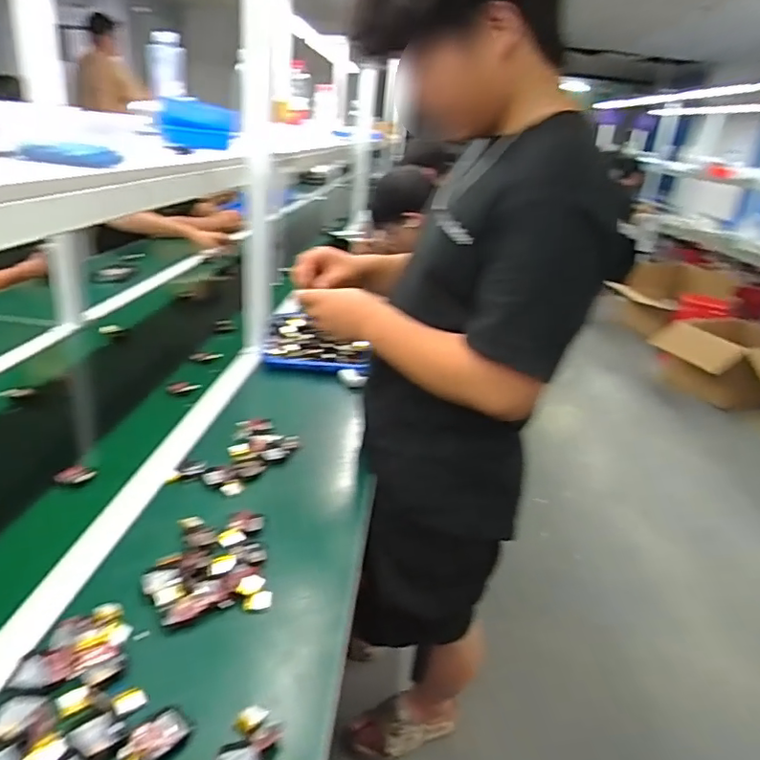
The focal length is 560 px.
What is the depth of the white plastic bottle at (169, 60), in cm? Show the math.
Edges: (165, 30), (166, 97)
True size ≈ 15.8 cm
Size in the image = √((166 - 165)² + (97 - 30)²) = 67 px
Distance = focal length · true size / size in the image = 560 · 15.8 / 67 = 132.1 cm
